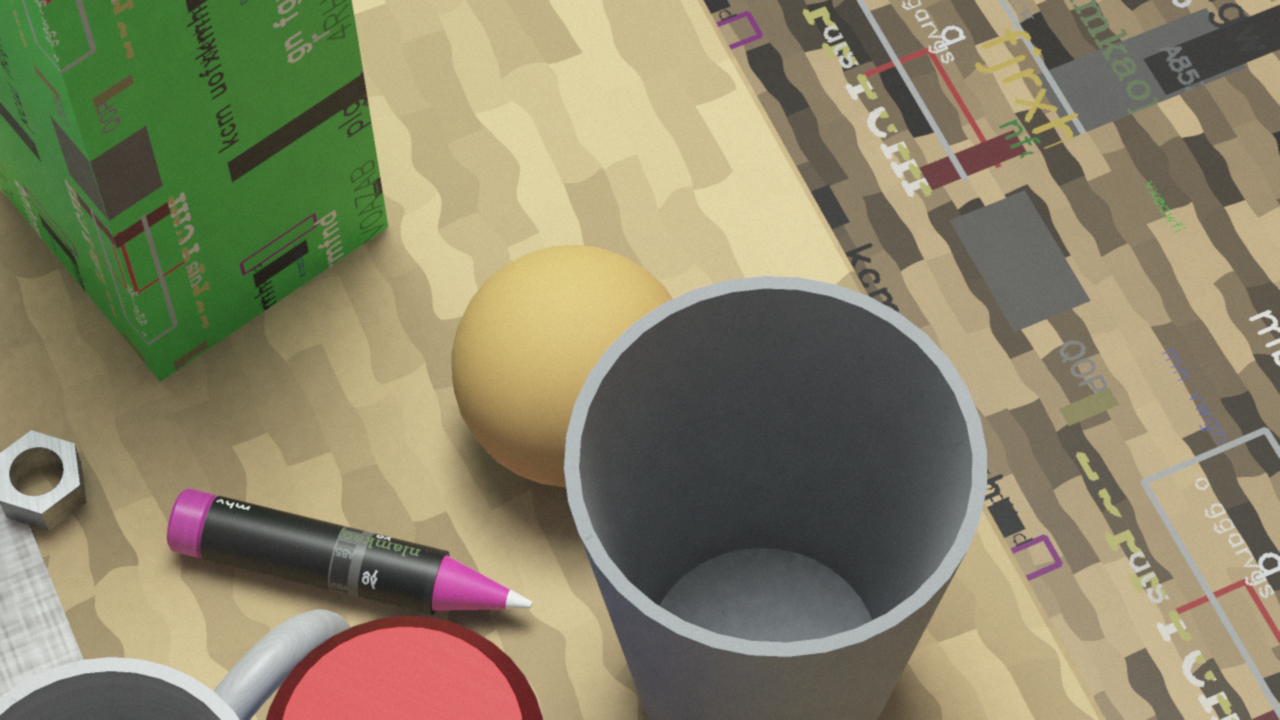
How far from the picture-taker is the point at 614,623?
25.93 inches

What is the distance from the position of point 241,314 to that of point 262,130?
7.0 centimetres

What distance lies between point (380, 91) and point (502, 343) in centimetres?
11.9

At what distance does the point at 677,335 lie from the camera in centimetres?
65.1

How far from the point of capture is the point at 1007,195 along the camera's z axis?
166.2 centimetres

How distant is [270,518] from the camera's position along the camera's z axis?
28.48 inches

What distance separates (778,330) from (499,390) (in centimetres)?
7.7

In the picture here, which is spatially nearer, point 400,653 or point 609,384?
point 400,653

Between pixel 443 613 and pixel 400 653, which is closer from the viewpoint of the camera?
pixel 400 653

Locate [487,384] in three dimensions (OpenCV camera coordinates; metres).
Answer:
(-0.035, 0.006, 0.705)

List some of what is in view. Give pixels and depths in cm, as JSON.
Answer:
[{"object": "ball", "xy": [542, 348], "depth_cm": 69.9}, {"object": "nut", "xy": [51, 502], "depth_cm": 72.8}]

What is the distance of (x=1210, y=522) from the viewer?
1571 millimetres

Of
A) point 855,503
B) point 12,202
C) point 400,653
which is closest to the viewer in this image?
point 400,653

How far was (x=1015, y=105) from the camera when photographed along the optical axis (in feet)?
5.54

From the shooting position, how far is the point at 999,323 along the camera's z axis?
1626 mm

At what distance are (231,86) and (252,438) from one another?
0.344 feet

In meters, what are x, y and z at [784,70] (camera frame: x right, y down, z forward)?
(0.079, -0.159, 1.701)

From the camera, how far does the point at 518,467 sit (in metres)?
0.72
